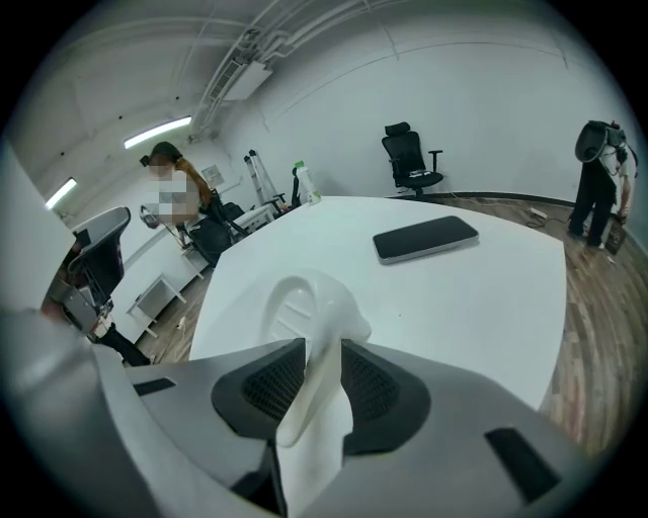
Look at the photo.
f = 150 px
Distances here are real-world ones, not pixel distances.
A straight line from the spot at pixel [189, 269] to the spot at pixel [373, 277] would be 384.8 cm long.
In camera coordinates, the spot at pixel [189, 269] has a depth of 264.8 cm.
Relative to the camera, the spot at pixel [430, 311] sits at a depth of 14.5 cm.
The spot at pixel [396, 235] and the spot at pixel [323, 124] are 278.5 cm apart.
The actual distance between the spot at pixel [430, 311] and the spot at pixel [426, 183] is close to 193.5 cm.
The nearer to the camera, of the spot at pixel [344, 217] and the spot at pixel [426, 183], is the spot at pixel [344, 217].
